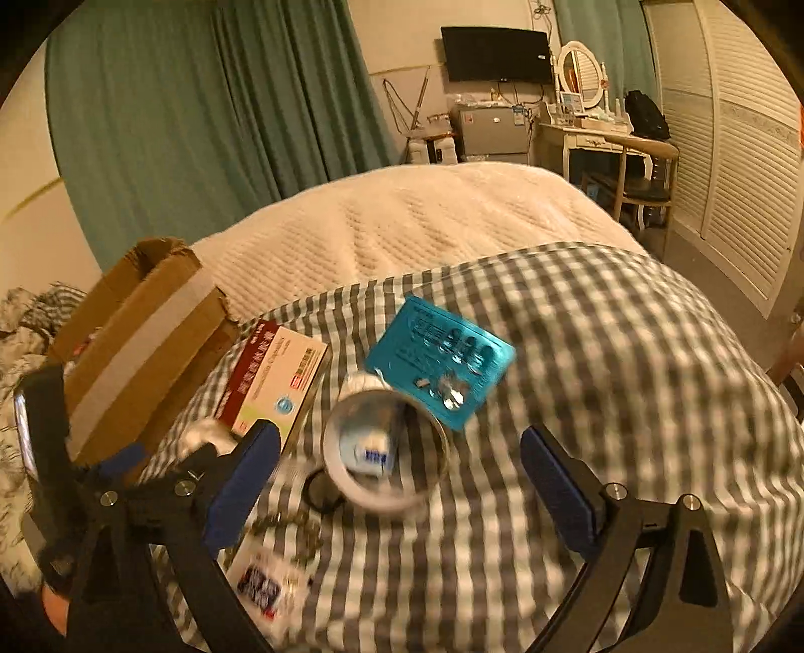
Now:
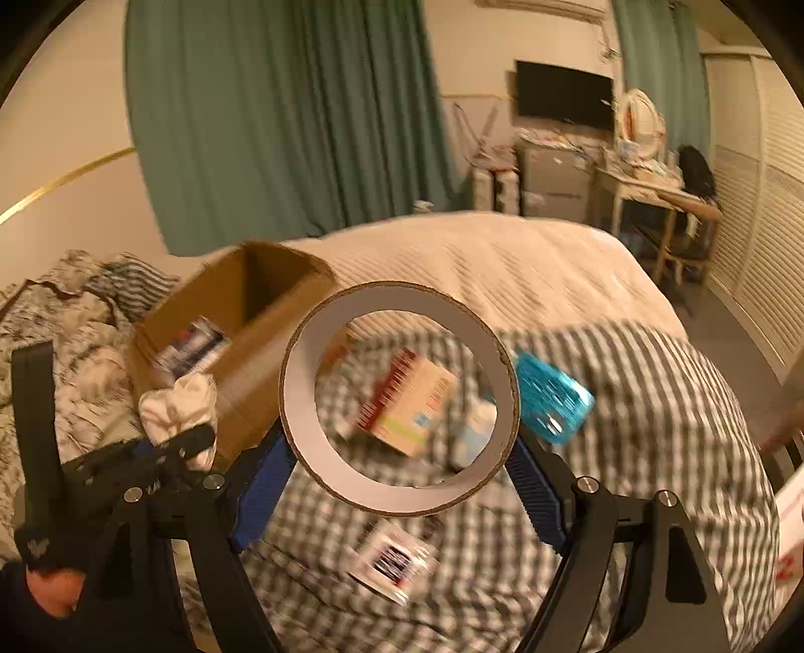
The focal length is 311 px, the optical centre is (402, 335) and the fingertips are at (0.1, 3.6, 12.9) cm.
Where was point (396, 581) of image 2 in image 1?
[267, 614]
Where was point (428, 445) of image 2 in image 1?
[303, 436]
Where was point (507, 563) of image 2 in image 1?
[402, 600]
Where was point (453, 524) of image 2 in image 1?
[338, 540]
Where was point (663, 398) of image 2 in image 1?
[628, 330]
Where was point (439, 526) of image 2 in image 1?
[320, 544]
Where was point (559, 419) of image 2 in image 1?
[465, 384]
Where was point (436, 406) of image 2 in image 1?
[300, 385]
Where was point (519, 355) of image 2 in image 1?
[406, 301]
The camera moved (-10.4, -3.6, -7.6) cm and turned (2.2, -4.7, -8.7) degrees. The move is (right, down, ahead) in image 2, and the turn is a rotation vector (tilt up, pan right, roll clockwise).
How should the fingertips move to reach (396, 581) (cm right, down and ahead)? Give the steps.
Same point in image 1: (267, 614)
Lens distortion: too large to triangulate
Depth by eye ≈ 20.6 cm
Right of the camera ≈ -0.6 cm
Down from the camera ≈ 21.3 cm
Offset = (right, down, depth) - fingertips = (-0.6, 21.3, 20.6) - (0.1, 3.6, 12.9) = (-0.7, 17.7, 7.7) cm
If I closed now, would that point be between the fingertips? no
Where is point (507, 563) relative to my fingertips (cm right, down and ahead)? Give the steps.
Same point in image 1: (402, 600)
Lens distortion: too large to triangulate
Depth by eye ≈ 20.5 cm
Right of the camera ≈ 9.1 cm
Down from the camera ≈ 19.9 cm
Offset = (right, down, depth) - fingertips = (9.1, 19.9, 20.5) - (0.1, 3.6, 12.9) = (9.0, 16.3, 7.6) cm
If I closed now, would that point be between the fingertips? no
